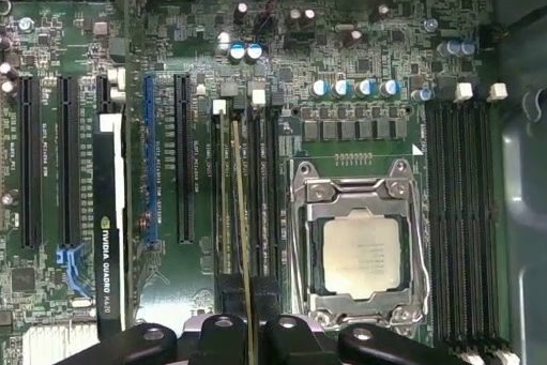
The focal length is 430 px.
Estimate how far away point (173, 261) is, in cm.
23.1
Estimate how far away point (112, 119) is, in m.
0.170
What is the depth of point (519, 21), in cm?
22.7
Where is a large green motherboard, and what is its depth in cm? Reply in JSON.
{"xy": [190, 92], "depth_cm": 23.0}
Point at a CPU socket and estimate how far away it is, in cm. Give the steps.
Location: (358, 269)
Opposite edges: (289, 248), (422, 247)
Span in the image = sqrt((422 - 289)**2 + (248 - 247)**2) = 133 px
True span ~ 7.7 cm
Distance = focal length * true span / span in the image = 430 * 7.7 / 133 = 24.9 cm
